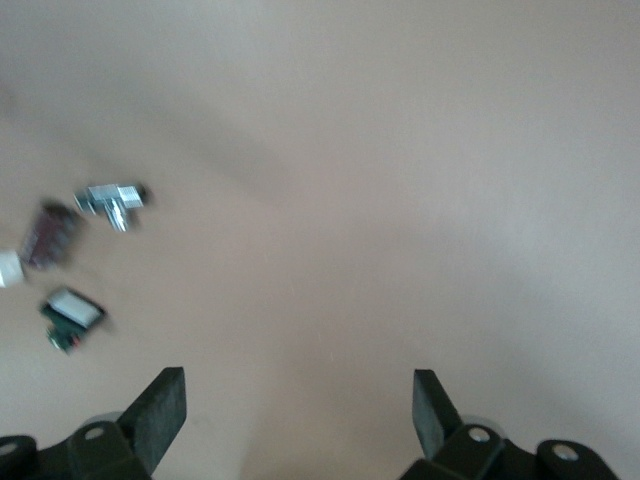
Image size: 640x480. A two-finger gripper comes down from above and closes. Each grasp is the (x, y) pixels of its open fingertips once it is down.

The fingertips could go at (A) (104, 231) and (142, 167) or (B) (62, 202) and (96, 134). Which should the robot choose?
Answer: A

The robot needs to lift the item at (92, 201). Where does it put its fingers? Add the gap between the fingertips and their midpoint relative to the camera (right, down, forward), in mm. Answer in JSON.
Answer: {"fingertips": [[104, 172], [135, 237]], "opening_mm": 65, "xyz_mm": [-190, -36, 362]}

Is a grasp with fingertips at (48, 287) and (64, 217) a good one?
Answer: No

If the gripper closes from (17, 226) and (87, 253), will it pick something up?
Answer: Yes

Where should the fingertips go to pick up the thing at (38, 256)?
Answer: [[31, 224], [78, 246]]

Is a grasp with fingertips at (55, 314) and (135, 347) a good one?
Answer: No

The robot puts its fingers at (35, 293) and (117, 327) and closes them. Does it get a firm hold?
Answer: Yes

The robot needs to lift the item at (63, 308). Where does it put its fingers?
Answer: [[46, 292], [108, 323]]

